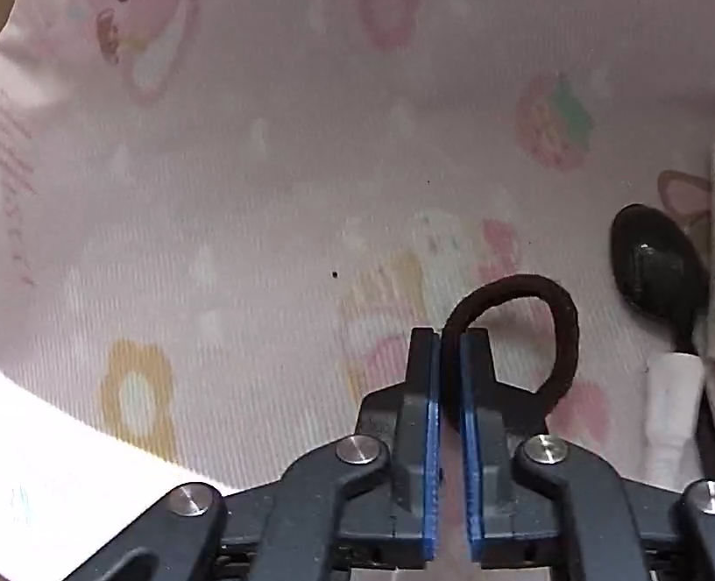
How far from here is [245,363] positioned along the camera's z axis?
14.1 centimetres

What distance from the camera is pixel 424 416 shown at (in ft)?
0.311

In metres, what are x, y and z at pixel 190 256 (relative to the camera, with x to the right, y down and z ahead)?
(-0.048, -0.008, 0.148)

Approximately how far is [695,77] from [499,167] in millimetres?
73

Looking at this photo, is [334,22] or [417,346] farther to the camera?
[334,22]

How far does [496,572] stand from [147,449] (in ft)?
0.311

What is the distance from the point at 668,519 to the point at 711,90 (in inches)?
5.46

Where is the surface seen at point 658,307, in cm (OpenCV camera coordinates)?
(8.1, 0.7, 13.1)

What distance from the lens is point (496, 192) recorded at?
0.492 ft

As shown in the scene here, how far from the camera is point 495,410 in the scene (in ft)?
0.307

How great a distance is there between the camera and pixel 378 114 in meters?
0.153

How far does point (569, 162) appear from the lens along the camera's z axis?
151 mm

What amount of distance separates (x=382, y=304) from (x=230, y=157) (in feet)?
0.200

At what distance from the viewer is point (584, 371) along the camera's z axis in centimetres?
13.3

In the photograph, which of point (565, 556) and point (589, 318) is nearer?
point (565, 556)

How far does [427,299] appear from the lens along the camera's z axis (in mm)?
142

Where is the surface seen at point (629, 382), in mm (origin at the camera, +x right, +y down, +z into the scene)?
(72, 27, 131)

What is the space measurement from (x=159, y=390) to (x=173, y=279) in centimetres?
3.1

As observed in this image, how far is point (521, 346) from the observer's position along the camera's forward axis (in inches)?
5.39

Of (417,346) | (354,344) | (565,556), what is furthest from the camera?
(354,344)

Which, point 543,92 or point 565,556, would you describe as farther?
point 543,92

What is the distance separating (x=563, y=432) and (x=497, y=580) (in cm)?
4.3

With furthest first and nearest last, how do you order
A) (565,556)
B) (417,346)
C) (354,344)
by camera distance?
(354,344)
(417,346)
(565,556)
